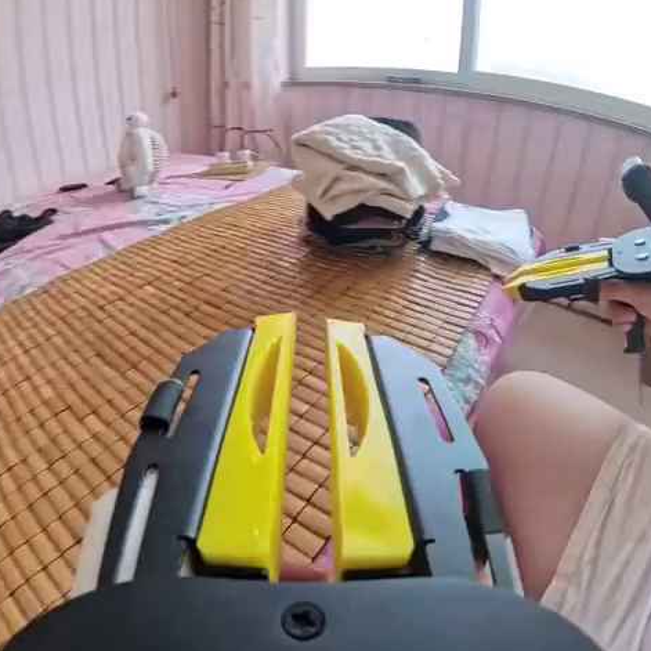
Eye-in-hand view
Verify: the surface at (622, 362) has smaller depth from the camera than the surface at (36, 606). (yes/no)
no
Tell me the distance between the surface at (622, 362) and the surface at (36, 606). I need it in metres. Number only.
2.23
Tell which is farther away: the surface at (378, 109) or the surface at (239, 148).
surface at (239, 148)
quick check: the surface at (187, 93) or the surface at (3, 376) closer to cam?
surface at (3, 376)
